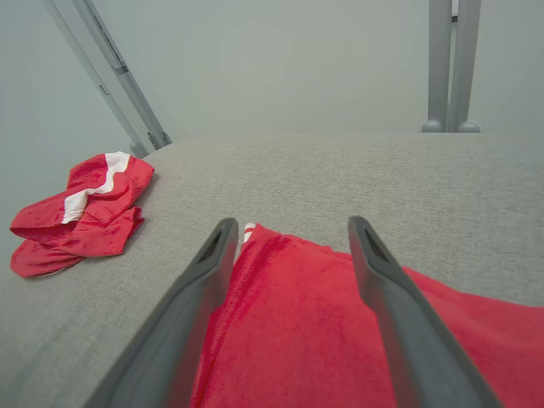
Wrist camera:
[request] Quick one: depth of pixel (316, 186)?
[reply] 295 millimetres
[request] Could you estimate how far pixel (5, 238) is from the camera?
[reply] 818 millimetres
[request] How far away from the viewer does pixel (518, 240) sit?
[reply] 179 millimetres
[request] Can you tell if pixel (531, 25) is more than 900 millimetres away from the camera?
[reply] nope
[request] Is the camera more than 500 millimetres away from pixel (445, 169)?
[reply] nope
[request] Can you tell me whether pixel (489, 267) or pixel (196, 223) is closer to the camera?
[reply] pixel (489, 267)
[request] How much is the distance from pixel (489, 267) to pixel (531, 25)?
[reply] 492 millimetres
